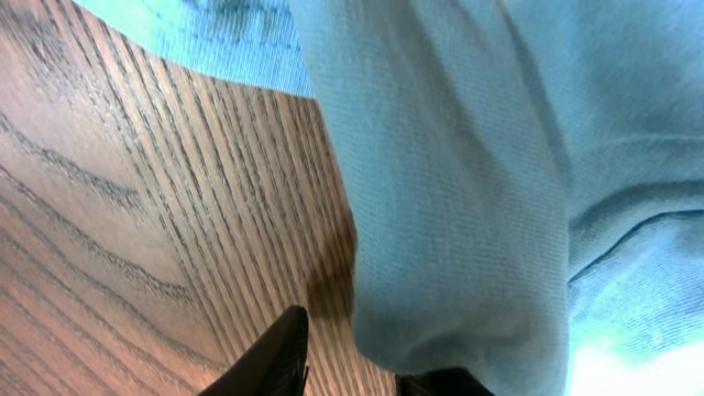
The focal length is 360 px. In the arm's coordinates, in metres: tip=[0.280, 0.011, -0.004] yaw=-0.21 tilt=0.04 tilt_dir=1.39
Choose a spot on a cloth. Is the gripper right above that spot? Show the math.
Cloth: pixel (512, 108)
Going straight down, the gripper lands at: (349, 307)
Offset right in the image ≈ 0.033 m
Offset up in the image ≈ 0.057 m
Image right, in the arm's axes = (cos(yaw), sin(yaw)) = (cos(-0.21), sin(-0.21)) = (0.978, -0.208)
Image up, in the arm's axes = (-sin(yaw), cos(yaw)) = (0.208, 0.978)
Move = offset right × image right + offset up × image up = 0.033 × (0.978, -0.208) + 0.057 × (0.208, 0.978) = (0.044, 0.049) m
Target = tip + move = (0.280, 0.011) + (0.044, 0.049) = (0.324, 0.060) m
Length of the move = √(0.044² + 0.049²) = 0.066 m
Lined up (within 0.02 m)? 0.066 ≥ 0.02, so no
